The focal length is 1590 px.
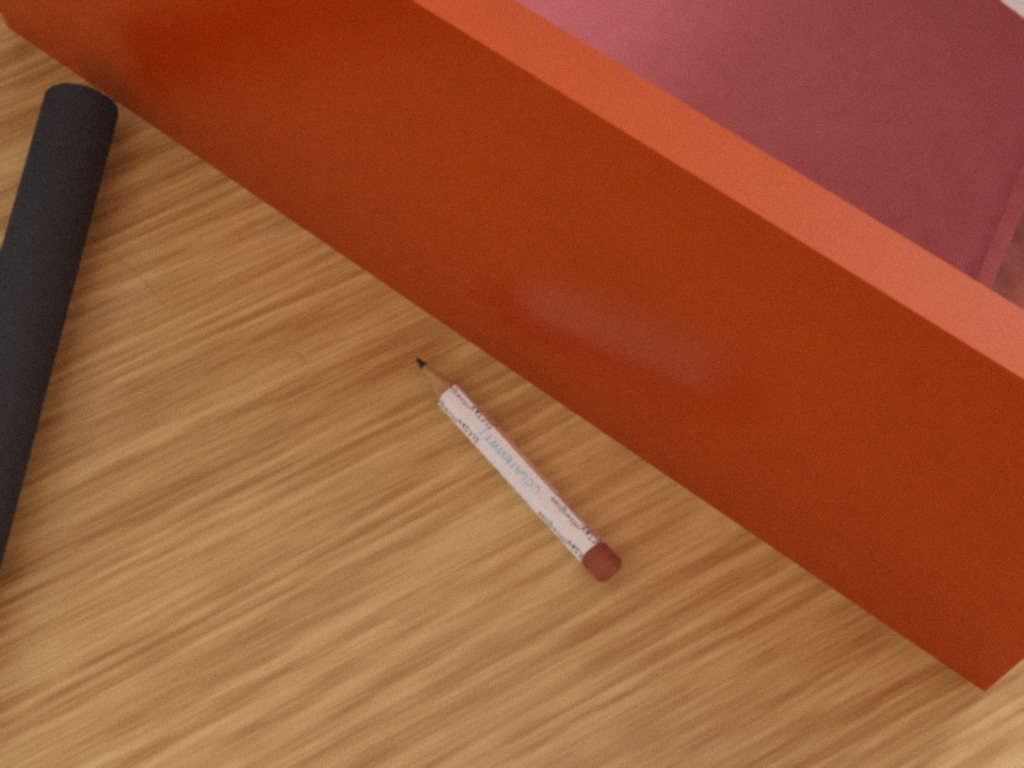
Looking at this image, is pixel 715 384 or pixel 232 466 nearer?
pixel 715 384

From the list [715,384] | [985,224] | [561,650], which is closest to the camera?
[715,384]

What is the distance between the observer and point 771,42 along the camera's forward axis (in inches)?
21.88

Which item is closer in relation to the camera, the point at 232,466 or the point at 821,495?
the point at 821,495

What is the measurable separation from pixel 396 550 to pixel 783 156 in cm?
18.7

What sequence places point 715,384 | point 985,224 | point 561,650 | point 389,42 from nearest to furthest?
point 389,42
point 715,384
point 561,650
point 985,224

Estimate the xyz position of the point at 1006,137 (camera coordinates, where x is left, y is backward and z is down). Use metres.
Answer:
(-0.168, -0.539, -0.084)

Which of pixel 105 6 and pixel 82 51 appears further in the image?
pixel 82 51

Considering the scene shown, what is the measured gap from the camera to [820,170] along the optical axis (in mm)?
534

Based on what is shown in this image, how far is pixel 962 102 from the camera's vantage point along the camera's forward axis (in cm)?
54.5

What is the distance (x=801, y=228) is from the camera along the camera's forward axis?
1.110 feet

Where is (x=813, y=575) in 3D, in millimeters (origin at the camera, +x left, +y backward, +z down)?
(-92, -484, 58)

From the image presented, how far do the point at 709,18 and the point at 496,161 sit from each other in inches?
7.48

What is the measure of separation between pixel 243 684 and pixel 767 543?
0.164 metres

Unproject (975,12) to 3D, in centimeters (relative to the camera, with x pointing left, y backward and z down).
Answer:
(-16.4, -56.0, -13.1)

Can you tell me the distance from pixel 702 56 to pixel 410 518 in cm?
19.4

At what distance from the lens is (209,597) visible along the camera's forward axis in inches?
18.98

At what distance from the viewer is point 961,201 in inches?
20.84

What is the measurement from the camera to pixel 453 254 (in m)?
0.467

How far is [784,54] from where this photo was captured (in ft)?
1.816

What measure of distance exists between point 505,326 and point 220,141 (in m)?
0.117

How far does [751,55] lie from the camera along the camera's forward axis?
55.4 centimetres

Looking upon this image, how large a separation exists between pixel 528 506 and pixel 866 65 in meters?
0.199
